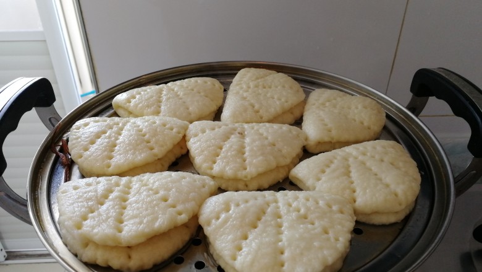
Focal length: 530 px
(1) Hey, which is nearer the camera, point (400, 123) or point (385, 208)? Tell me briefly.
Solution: Point (385, 208) sits closer.
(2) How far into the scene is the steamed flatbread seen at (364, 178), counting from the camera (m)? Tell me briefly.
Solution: The depth is 0.387 metres.
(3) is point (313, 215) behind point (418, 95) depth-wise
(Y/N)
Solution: N
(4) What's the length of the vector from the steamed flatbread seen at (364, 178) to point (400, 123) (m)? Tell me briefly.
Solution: About 0.087 metres apart.
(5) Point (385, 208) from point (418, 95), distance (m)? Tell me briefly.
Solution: It comes to 0.131 metres.
